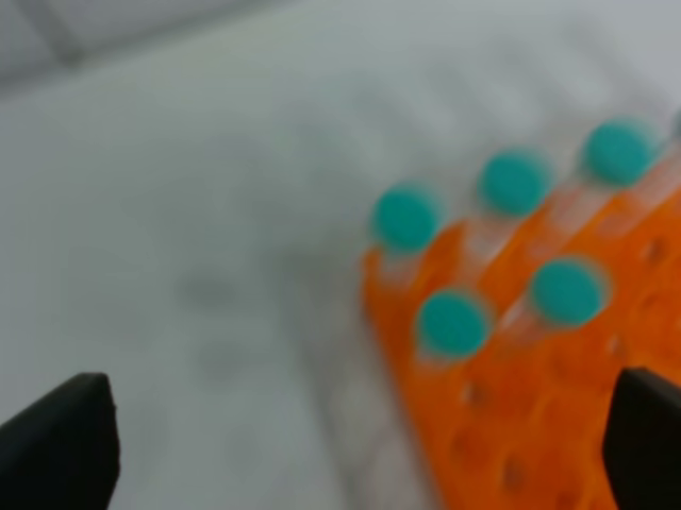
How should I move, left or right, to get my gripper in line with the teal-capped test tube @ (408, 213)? Right
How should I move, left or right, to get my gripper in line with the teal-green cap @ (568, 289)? Right
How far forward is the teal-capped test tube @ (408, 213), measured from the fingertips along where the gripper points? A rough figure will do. 10 cm
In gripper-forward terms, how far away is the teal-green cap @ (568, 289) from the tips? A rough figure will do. 7 cm
